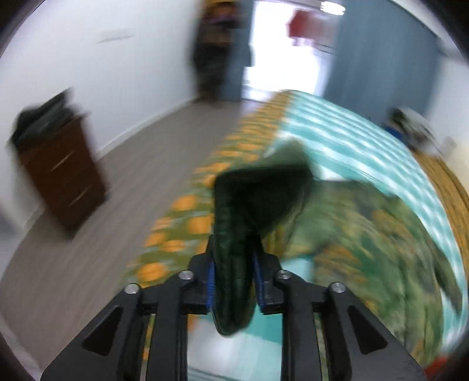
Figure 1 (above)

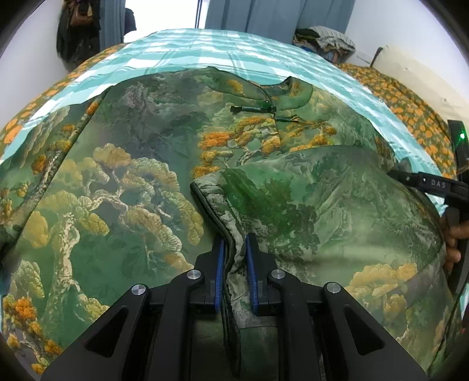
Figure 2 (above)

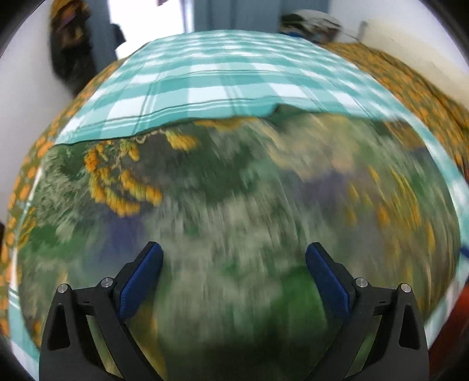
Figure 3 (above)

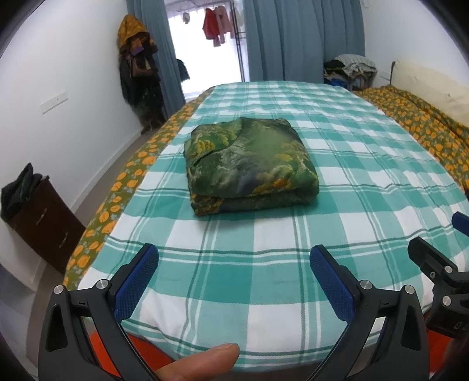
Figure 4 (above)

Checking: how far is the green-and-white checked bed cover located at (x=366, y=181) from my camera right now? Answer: The green-and-white checked bed cover located at (x=366, y=181) sits 15.5 inches from the camera.
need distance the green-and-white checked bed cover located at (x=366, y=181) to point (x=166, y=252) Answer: The distance of the green-and-white checked bed cover located at (x=366, y=181) from point (x=166, y=252) is about 20.3 inches.
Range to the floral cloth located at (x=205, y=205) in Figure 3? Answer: From where the picture was taken, the floral cloth located at (x=205, y=205) in Figure 3 is about 5.9 inches away.
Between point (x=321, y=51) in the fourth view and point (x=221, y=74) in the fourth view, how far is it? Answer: The 3D distance between point (x=221, y=74) in the fourth view and point (x=321, y=51) in the fourth view comes to 74.9 inches.
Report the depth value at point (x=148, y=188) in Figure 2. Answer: The z-distance from the camera to point (x=148, y=188) in Figure 2 is 4.1 inches.
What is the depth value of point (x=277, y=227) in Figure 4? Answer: From the lens, point (x=277, y=227) in Figure 4 is about 13.3 inches away.
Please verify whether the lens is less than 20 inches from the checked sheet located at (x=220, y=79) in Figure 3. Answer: yes
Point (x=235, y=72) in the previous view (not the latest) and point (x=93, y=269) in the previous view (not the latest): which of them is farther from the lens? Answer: Of point (x=235, y=72) in the previous view (not the latest) and point (x=93, y=269) in the previous view (not the latest), the one farther from the camera is point (x=235, y=72) in the previous view (not the latest).
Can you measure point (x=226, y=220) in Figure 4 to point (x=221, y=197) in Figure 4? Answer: From point (x=226, y=220) in Figure 4 to point (x=221, y=197) in Figure 4 it is 1.8 inches.
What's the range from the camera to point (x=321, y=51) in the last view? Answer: In camera coordinates, point (x=321, y=51) in the last view has a depth of 60.2 inches.
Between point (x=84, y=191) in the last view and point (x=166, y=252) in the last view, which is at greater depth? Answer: As for point (x=84, y=191) in the last view and point (x=166, y=252) in the last view, the farther away is point (x=84, y=191) in the last view.
